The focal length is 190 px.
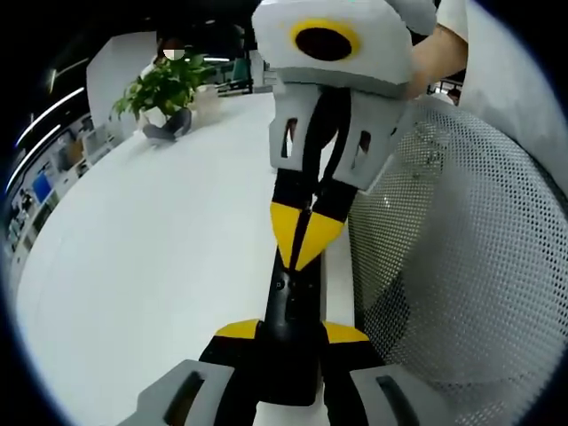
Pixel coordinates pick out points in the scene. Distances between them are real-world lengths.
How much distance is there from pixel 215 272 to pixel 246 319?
0.054 meters

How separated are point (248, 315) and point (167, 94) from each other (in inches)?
25.65

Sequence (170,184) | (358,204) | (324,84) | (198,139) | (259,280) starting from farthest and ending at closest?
(198,139) > (170,184) > (358,204) > (259,280) > (324,84)

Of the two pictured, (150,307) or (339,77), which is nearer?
(339,77)

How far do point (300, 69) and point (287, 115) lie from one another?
34 mm

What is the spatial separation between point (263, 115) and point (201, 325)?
0.628 metres

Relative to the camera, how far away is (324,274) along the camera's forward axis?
16.0cm

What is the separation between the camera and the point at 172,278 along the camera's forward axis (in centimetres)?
15.1

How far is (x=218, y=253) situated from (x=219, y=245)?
0.033 ft

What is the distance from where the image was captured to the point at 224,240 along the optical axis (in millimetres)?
185

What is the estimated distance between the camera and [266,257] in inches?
6.74

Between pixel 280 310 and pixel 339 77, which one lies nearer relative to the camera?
pixel 339 77

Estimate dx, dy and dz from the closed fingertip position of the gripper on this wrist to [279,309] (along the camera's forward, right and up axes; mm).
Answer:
(1, -8, -7)

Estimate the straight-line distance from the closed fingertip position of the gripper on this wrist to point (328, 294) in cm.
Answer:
3.8

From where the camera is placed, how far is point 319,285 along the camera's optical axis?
0.142 meters

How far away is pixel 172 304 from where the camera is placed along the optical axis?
13.3 cm

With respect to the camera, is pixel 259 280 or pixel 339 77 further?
pixel 259 280

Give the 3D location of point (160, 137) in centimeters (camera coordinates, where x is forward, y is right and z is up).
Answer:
(37.6, -37.1, 25.3)

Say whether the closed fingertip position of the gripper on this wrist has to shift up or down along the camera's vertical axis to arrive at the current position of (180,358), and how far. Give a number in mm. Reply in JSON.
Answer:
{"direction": "down", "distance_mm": 52}

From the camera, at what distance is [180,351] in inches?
4.14

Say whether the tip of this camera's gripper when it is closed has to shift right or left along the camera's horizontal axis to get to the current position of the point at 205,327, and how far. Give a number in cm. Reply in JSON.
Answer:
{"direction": "left", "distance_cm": 6.8}

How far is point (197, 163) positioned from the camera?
308 millimetres

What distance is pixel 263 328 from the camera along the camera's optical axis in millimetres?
102

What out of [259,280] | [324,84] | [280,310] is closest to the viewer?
[324,84]

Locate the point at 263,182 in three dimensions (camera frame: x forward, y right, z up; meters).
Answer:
(0.256, -0.043, 0.065)

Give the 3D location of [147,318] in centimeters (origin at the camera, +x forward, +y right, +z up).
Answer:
(11.9, -13.5, -8.3)

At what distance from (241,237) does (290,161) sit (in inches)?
4.02
